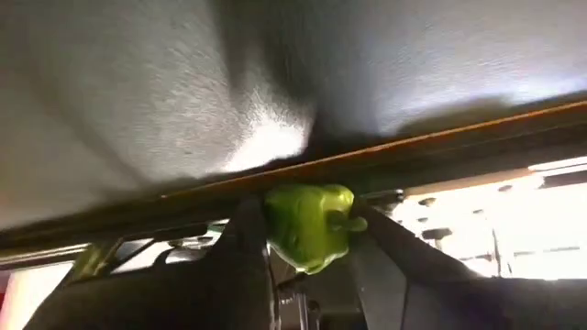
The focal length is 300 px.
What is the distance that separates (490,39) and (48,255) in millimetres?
268

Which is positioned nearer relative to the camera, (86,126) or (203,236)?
(86,126)

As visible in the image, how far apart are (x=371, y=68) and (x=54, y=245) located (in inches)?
8.72

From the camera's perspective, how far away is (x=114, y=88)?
0.08 m

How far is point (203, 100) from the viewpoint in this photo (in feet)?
0.28

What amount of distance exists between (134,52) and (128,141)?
1.65 inches

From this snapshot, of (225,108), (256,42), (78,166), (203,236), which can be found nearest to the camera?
(256,42)

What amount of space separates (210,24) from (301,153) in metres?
0.06

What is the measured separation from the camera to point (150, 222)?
0.529ft

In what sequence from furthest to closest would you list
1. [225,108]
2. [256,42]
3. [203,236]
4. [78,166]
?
[203,236]
[78,166]
[225,108]
[256,42]

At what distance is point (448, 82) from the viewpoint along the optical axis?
8.4 cm

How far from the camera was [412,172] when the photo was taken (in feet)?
0.41

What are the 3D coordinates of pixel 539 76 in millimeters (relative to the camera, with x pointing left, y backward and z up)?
(-70, -84, 25)

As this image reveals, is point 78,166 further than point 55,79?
Yes

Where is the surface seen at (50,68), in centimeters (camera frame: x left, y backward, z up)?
(5.7, -7.0, 2.3)

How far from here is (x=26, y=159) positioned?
0.11m

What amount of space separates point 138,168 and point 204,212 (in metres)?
0.04

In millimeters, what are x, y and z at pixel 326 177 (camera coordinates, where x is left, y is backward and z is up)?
(-14, -128, -5)

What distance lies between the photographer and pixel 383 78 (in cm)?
8.1

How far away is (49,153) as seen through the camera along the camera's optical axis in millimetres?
104

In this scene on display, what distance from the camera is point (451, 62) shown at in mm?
77

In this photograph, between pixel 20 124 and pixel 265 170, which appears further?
pixel 265 170

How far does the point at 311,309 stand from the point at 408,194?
6.5cm
